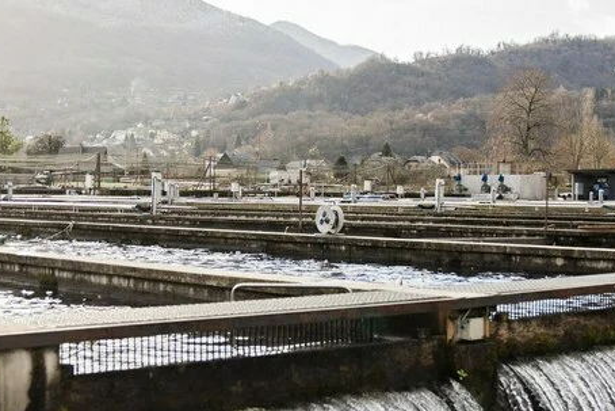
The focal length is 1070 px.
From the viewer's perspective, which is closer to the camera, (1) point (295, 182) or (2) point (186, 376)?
(2) point (186, 376)

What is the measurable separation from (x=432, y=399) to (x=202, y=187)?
5283 centimetres

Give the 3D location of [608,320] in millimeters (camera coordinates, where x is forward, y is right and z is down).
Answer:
(10294, 2918, 1117)

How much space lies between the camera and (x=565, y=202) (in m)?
46.1

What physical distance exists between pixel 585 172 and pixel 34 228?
107 ft

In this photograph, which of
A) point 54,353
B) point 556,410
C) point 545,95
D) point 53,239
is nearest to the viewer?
point 54,353

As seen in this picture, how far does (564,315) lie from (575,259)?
680 cm

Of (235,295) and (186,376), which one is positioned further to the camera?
(235,295)

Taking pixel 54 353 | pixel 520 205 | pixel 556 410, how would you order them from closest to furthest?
pixel 54 353 → pixel 556 410 → pixel 520 205

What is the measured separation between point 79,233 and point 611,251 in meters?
12.7

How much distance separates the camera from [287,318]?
24.2ft

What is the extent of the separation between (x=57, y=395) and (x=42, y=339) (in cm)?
36

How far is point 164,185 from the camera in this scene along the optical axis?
48069mm

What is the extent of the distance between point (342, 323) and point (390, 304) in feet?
1.32

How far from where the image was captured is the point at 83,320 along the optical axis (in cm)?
665

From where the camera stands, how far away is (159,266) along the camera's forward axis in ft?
37.3

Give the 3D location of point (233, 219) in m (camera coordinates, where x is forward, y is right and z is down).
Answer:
(26.87, -1.86, 0.35)

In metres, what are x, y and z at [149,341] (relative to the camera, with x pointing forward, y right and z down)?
(8.14, -1.21, 1.04)

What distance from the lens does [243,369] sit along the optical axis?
7.23 meters

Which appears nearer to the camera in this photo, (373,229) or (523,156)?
(373,229)

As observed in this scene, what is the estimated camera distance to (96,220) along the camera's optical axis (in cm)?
2636

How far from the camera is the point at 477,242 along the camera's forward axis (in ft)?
59.4

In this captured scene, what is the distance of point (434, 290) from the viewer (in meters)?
8.88
